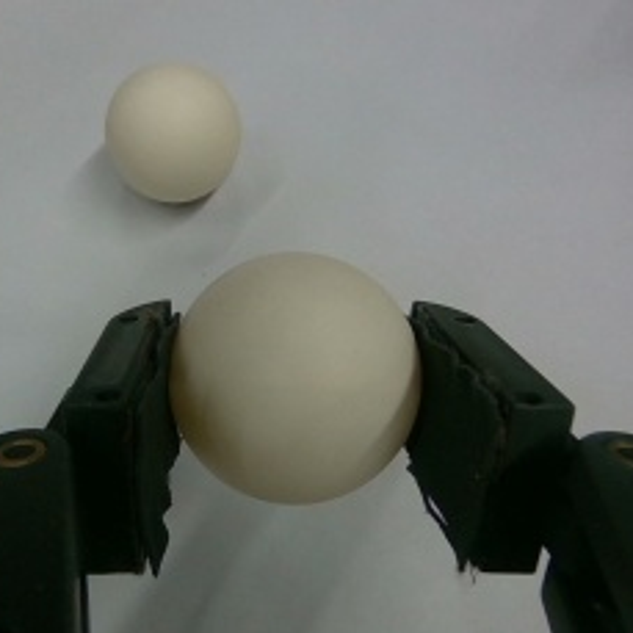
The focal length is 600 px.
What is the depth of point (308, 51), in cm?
22.0
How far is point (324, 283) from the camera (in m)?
0.079
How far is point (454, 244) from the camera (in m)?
0.187
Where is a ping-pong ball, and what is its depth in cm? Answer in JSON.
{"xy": [294, 360], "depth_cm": 7.3}
